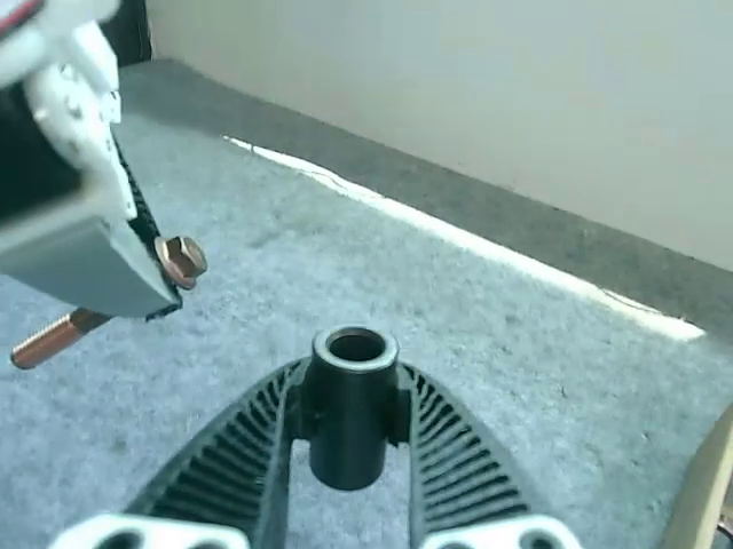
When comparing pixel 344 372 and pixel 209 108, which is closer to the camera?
pixel 344 372

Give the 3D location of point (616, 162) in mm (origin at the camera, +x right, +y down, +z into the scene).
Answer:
(198, -94, 433)

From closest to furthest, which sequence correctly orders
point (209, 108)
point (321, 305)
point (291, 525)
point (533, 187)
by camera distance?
point (291, 525)
point (321, 305)
point (533, 187)
point (209, 108)

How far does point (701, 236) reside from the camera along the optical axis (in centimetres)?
42.0

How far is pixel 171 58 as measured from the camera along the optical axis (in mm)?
712

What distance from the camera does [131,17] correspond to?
2.225ft

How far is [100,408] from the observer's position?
0.851 ft

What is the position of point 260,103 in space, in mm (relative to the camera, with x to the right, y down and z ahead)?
(-143, -206, 619)

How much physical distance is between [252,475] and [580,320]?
30.7cm

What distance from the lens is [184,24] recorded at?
0.666 m

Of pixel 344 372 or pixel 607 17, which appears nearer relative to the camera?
pixel 344 372

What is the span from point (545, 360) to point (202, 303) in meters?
0.217

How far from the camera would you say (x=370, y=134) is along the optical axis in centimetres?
56.7

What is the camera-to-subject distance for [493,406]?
284 millimetres

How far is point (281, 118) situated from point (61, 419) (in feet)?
1.379

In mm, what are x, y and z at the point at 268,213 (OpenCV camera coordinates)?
(-91, -51, 423)

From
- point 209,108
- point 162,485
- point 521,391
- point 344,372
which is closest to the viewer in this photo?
point 162,485

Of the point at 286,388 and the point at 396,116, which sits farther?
the point at 396,116

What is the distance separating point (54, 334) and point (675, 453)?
0.957 feet

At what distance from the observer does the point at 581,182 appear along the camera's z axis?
45.7 centimetres

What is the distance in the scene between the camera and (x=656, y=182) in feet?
1.382

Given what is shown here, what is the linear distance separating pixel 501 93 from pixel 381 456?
414mm

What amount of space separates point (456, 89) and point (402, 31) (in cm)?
7.7
